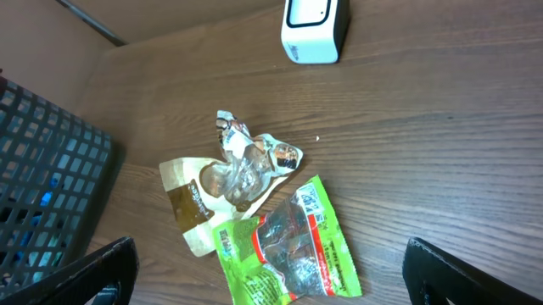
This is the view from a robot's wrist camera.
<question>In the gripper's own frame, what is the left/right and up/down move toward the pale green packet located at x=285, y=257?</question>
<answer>1.9 centimetres to the right, then 18.0 centimetres down</answer>
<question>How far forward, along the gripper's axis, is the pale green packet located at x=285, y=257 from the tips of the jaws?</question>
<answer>roughly 17.2 centimetres</answer>
